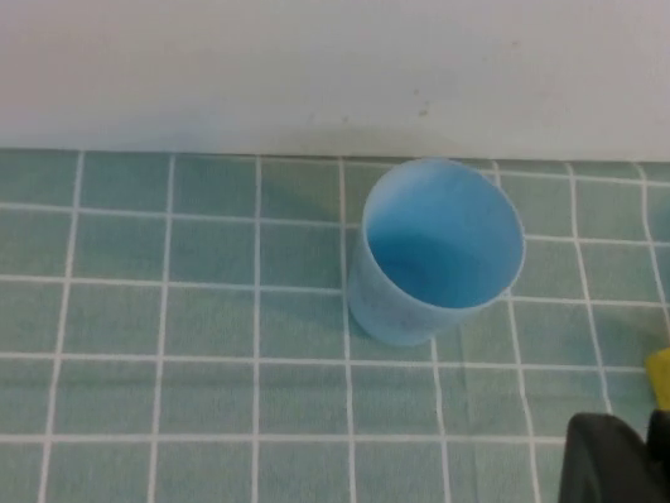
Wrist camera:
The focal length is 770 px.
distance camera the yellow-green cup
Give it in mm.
This photo doesn't show any yellow-green cup.

